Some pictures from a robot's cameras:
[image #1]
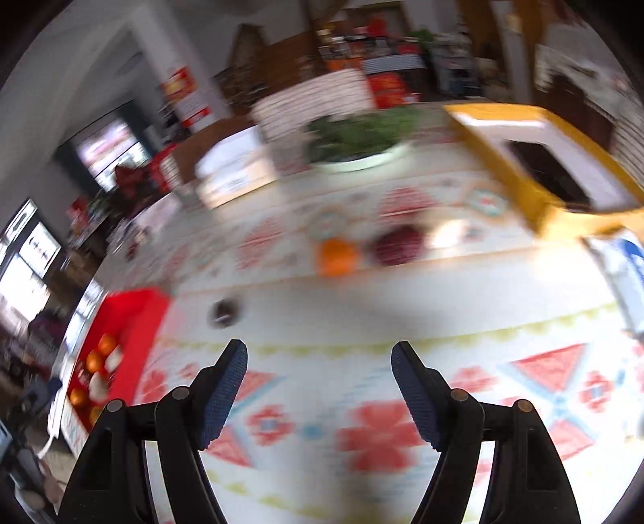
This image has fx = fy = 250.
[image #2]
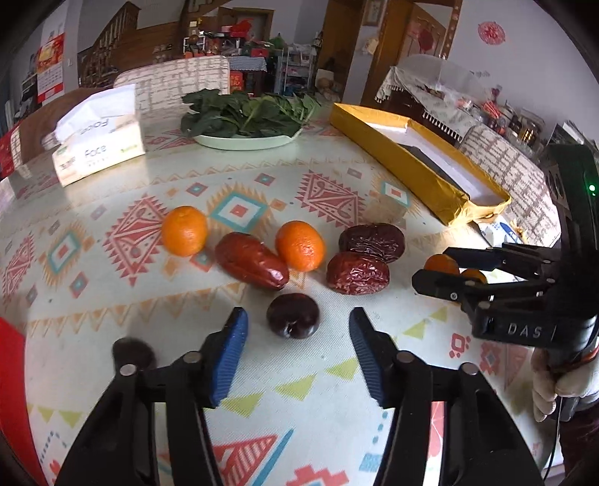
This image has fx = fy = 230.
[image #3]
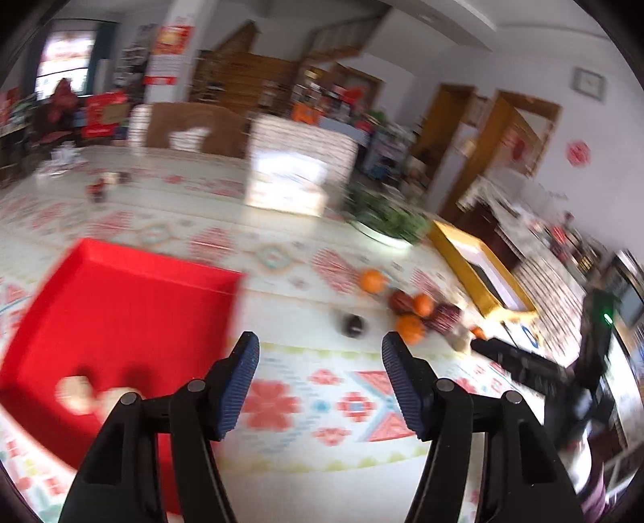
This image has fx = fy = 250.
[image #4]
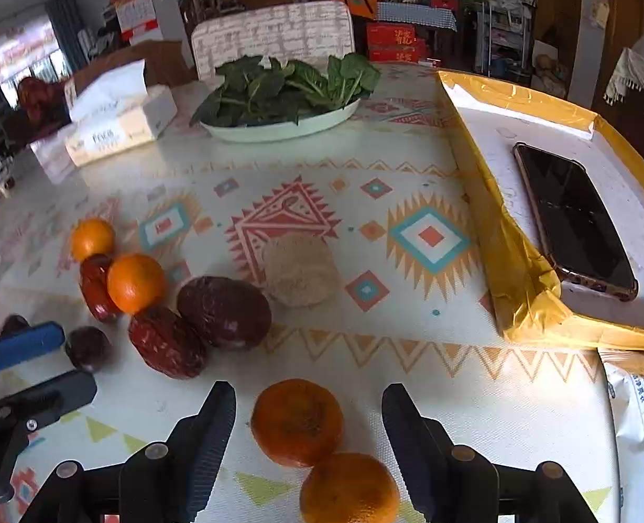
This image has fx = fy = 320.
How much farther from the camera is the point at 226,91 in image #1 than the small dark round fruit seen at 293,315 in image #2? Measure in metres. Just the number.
2.228
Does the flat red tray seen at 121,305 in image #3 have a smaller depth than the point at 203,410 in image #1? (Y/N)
N
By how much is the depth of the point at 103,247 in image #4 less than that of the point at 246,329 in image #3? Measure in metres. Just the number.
0.052
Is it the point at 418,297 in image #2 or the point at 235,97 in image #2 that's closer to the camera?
point at 418,297 in image #2
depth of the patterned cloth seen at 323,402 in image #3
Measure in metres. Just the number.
0.207
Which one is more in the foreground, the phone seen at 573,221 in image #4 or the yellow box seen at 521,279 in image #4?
yellow box
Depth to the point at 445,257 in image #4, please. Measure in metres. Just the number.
0.174
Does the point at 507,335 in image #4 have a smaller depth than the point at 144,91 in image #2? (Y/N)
Y
